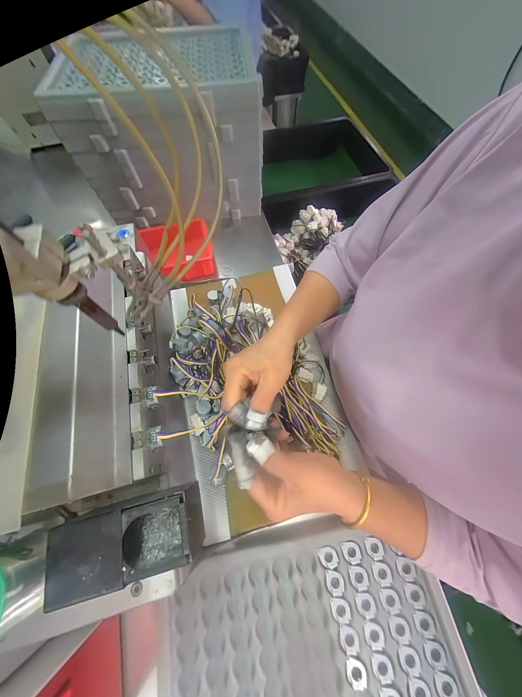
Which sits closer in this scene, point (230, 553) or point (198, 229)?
point (230, 553)

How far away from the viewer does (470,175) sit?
0.171 m

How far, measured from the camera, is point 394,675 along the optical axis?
0.986ft

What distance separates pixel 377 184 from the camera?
36.02 inches

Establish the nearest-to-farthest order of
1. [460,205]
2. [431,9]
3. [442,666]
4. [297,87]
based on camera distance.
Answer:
[460,205]
[442,666]
[431,9]
[297,87]

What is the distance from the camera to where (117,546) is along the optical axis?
0.191 m

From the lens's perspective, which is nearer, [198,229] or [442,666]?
[442,666]

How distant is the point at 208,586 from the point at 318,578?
0.530ft

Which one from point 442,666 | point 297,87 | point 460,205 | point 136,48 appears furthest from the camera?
point 297,87

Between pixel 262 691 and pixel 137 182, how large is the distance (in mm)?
909

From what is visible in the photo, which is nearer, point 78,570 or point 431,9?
point 78,570

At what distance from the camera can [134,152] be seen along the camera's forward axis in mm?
489

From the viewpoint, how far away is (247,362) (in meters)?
0.230

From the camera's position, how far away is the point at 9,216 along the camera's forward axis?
82.2 cm

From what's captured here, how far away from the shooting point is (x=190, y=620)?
1.071 feet

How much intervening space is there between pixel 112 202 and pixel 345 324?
0.649m

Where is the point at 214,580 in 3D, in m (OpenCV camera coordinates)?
(-0.069, 0.345, 0.345)

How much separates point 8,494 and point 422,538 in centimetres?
37.3

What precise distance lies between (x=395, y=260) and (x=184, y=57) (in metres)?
0.682

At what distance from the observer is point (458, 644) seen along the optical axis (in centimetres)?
31.1

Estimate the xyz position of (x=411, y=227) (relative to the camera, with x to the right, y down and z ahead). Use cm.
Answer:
(13.7, -11.0, 21.1)

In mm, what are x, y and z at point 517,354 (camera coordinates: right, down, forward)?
(174, 4, 157)

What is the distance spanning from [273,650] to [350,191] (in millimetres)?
1223
